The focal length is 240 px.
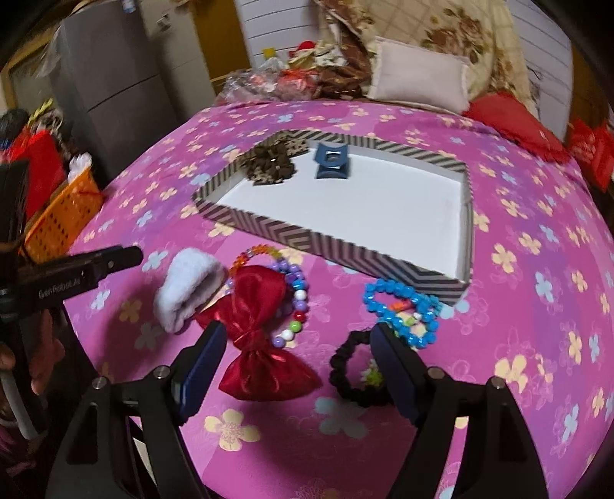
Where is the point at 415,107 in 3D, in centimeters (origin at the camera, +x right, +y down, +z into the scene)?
(43.9, -57.5, 64.7)

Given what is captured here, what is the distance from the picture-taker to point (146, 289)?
0.807 feet

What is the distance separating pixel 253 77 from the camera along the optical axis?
80.9cm

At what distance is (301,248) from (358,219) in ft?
0.253

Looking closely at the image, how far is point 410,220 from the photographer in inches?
9.64

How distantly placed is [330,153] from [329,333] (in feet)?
0.881

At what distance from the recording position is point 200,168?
1.396ft

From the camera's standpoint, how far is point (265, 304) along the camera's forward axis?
171mm

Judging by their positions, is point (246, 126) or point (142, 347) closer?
point (142, 347)

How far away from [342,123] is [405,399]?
0.554 metres

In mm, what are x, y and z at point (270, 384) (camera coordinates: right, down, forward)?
(-18, 84, 146)

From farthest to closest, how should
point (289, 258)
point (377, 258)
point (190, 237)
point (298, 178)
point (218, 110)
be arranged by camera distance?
1. point (218, 110)
2. point (298, 178)
3. point (190, 237)
4. point (289, 258)
5. point (377, 258)

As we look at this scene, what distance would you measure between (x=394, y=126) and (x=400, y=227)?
311 millimetres

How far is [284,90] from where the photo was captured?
762 mm

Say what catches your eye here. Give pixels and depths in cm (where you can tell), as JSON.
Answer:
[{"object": "striped tray", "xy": [334, 246], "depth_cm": 20.2}, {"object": "grey cabinet", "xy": [111, 85]}, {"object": "blue bead bracelet", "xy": [403, 307]}, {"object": "white fluffy band", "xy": [188, 288]}, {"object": "red bow", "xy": [261, 330], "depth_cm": 16.9}, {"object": "purple bead bracelet", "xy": [297, 303]}]

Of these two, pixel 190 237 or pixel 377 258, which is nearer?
pixel 377 258

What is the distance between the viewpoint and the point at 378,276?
201 millimetres

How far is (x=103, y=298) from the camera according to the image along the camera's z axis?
25.0 centimetres
